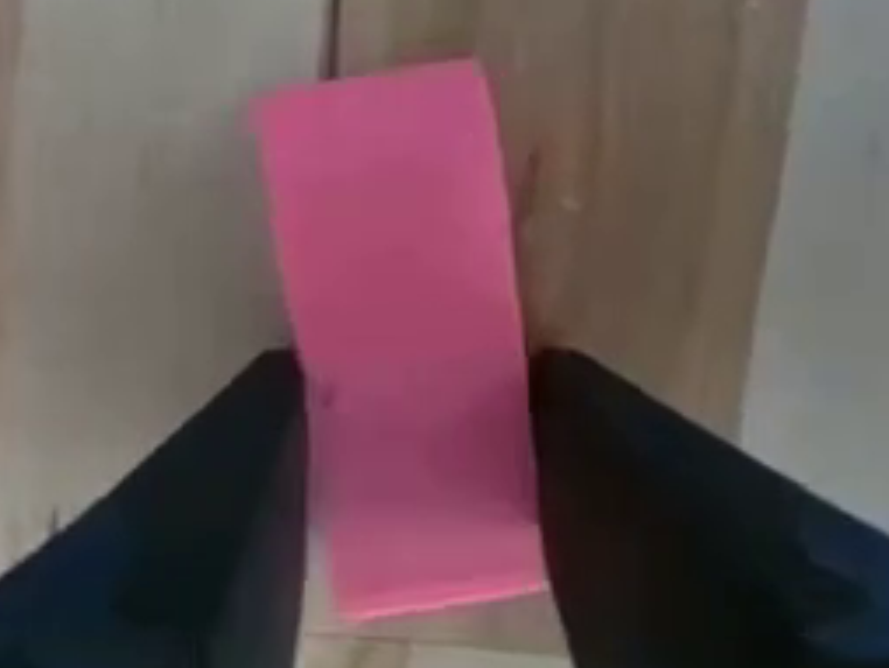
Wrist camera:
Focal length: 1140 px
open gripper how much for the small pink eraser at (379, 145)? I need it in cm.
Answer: 1.8 cm
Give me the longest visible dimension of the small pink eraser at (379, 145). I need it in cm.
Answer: 4.5 cm
